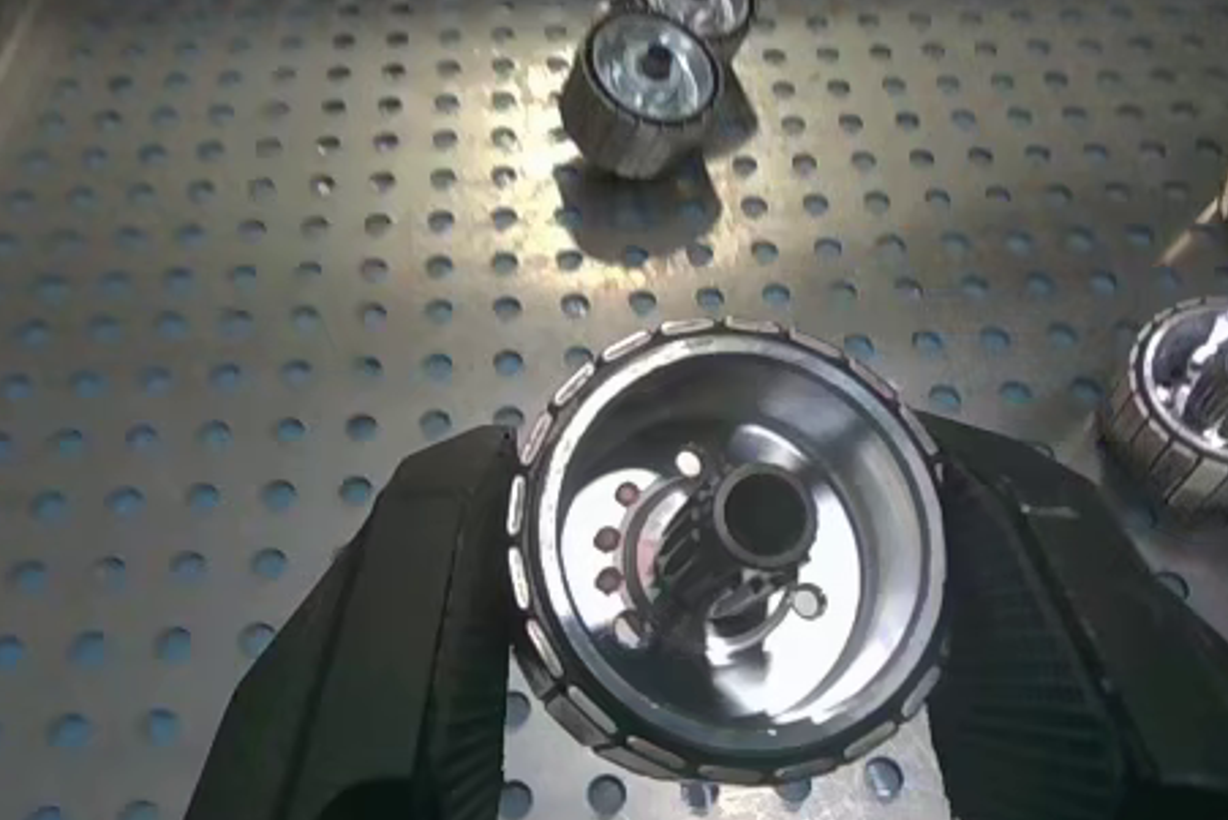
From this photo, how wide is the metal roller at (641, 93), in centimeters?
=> Around 3.3 centimeters.
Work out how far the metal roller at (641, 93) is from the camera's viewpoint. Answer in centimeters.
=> Around 24.2 centimeters.
